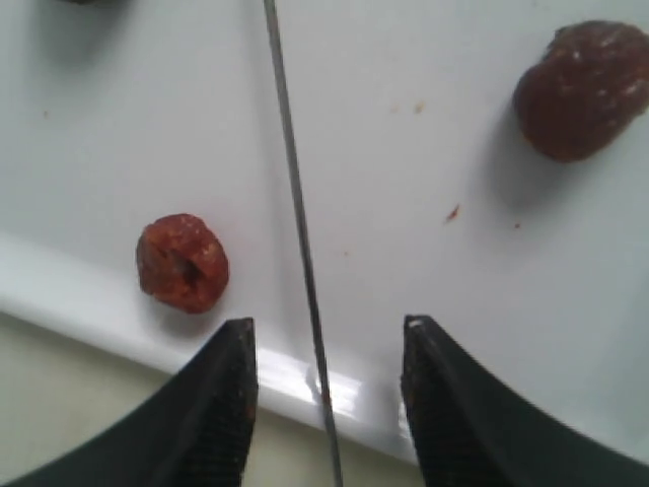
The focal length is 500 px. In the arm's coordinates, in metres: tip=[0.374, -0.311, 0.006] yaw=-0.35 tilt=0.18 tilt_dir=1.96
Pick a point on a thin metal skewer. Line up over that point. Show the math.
Thin metal skewer: at (282, 98)
Where the gripper would land: (336, 322)
Offset right in the picture ≈ -0.014 m
Offset up in the picture ≈ 0.060 m
Picture right, in the arm's axes = (cos(yaw), sin(yaw)) = (cos(-0.35), sin(-0.35)) = (0.939, -0.343)
Picture up, in the arm's axes = (-sin(yaw), cos(yaw)) = (0.343, 0.939)
Move = offset right × picture right + offset up × picture up = -0.014 × (0.939, -0.343) + 0.060 × (0.343, 0.939) = (0.007, 0.061) m
New position = tip + move = (0.374, -0.311) + (0.007, 0.061) = (0.381, -0.250) m
Distance to move = √(0.007² + 0.061²) = 0.061 m
Lined up already (within 0.02 m)? 0.061 ≥ 0.02, so no
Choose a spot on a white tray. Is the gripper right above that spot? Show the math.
White tray: at (140, 117)
Where the gripper would land: (336, 322)
Offset right in the picture ≈ -0.053 m
Offset up in the picture ≈ 0.054 m
Picture right, in the arm's axes = (cos(yaw), sin(yaw)) = (cos(-0.35), sin(-0.35)) = (0.939, -0.343)
Picture up, in the arm's axes = (-sin(yaw), cos(yaw)) = (0.343, 0.939)
Move = offset right × picture right + offset up × picture up = -0.053 × (0.939, -0.343) + 0.054 × (0.343, 0.939) = (-0.031, 0.069) m
New position = tip + move = (0.374, -0.311) + (-0.031, 0.069) = (0.343, -0.242) m
Distance to move = √((-0.031)² + 0.069²) = 0.076 m
Lined up (within 0.02 m)? 0.076 ≥ 0.02, so no
